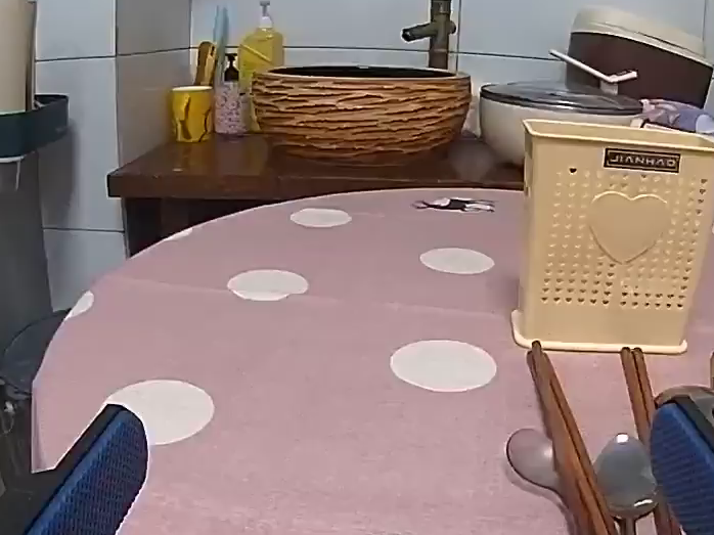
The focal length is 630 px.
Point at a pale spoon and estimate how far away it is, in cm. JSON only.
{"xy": [534, 457], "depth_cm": 30.7}
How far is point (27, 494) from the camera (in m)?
0.072
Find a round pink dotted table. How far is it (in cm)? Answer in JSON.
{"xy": [300, 354], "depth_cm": 42.0}
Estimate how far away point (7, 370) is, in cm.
80.0
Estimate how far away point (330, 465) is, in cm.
30.7
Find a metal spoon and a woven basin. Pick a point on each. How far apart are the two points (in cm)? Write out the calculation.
Metal spoon: pixel (624, 473), depth ≈ 28.5 cm
Woven basin: pixel (361, 108), depth ≈ 93.2 cm
Difference across the image ≈ 34.4 cm
Depth difference = 93.2 - 28.5 = 64.7 cm
Distance = √(difference across the image² + depth difference²) = √(34.4² + 64.7²) = 73.3 cm
